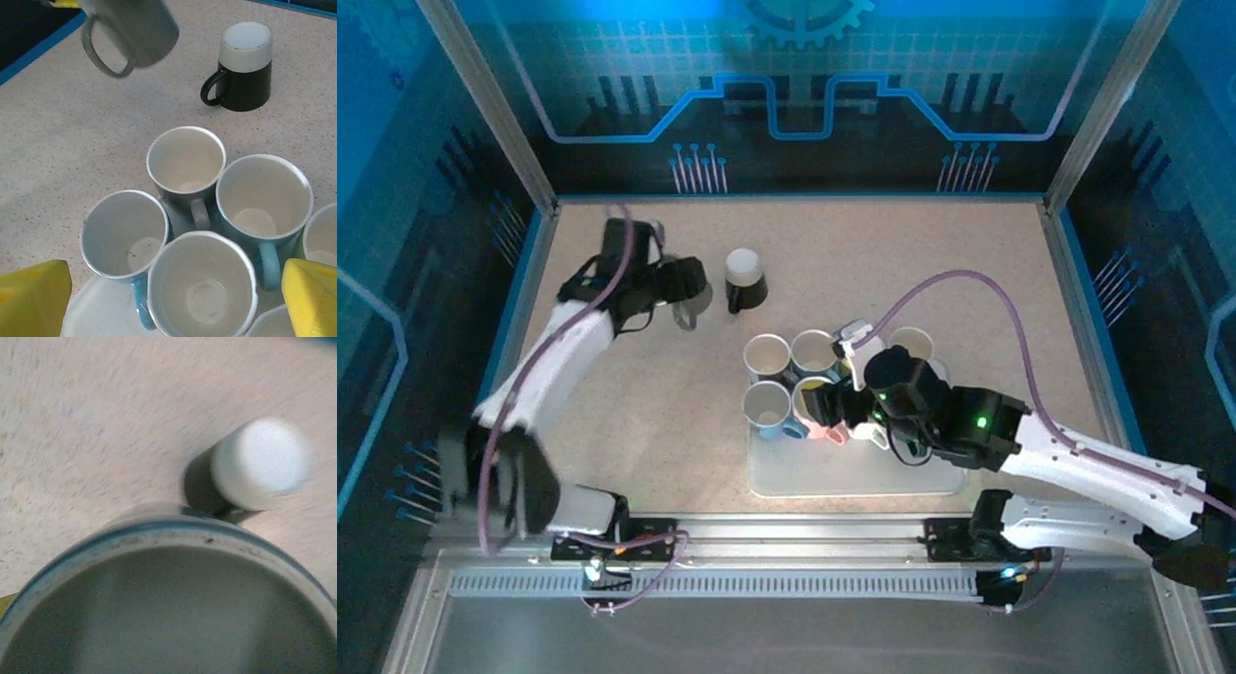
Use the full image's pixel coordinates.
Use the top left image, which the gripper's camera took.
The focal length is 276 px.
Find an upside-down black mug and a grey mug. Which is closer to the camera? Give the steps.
Upside-down black mug: pixel (246, 67), depth ≈ 37.0 cm
Grey mug: pixel (130, 32), depth ≈ 29.0 cm
Depths: 29.0 < 37.0
Closer to the camera: grey mug
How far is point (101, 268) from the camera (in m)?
0.241
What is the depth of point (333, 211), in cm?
23.0
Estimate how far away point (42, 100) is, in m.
0.527
